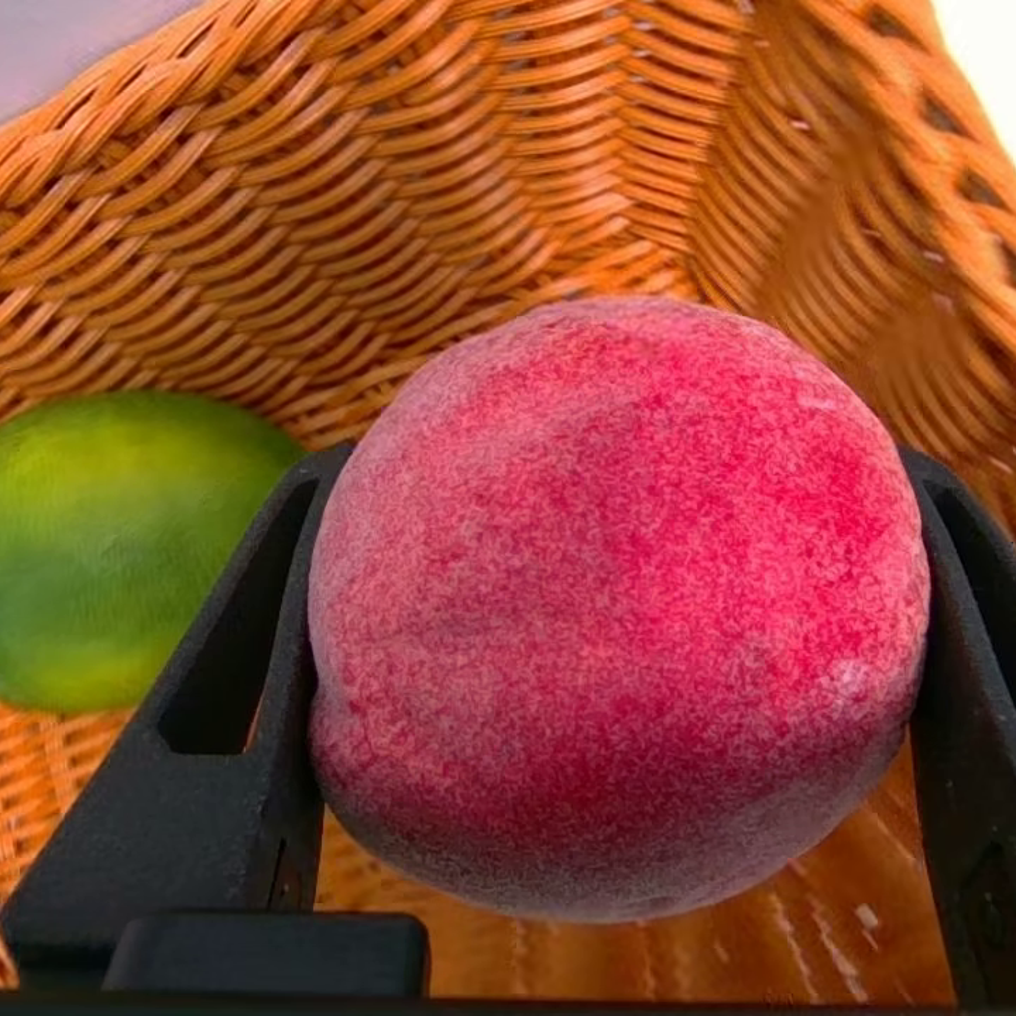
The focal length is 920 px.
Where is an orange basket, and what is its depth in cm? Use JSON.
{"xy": [330, 178], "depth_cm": 17.7}
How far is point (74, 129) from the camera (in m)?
0.155
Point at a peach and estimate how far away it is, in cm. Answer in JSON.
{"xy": [620, 573], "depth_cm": 8.1}
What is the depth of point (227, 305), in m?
0.196
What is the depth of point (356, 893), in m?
0.212
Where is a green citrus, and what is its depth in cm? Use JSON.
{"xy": [86, 510], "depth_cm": 16.7}
